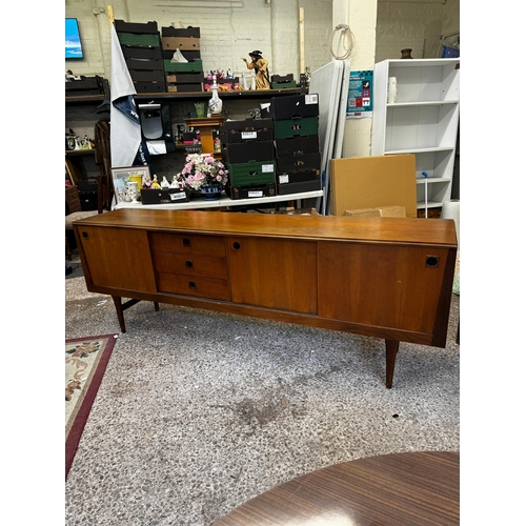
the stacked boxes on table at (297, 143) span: 76 cm.
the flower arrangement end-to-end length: 38 cm.
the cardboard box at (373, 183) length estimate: 72 cm.
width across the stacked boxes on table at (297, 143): 35 cm.
